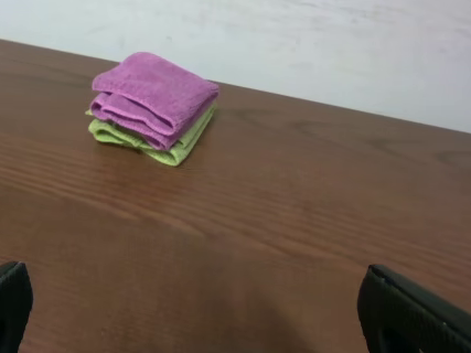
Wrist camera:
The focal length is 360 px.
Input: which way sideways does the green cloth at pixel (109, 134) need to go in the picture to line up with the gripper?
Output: Right
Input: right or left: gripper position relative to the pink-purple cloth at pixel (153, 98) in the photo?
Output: Right
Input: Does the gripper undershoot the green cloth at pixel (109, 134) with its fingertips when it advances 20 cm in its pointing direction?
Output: Yes
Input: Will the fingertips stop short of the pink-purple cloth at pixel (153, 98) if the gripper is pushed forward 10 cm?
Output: Yes
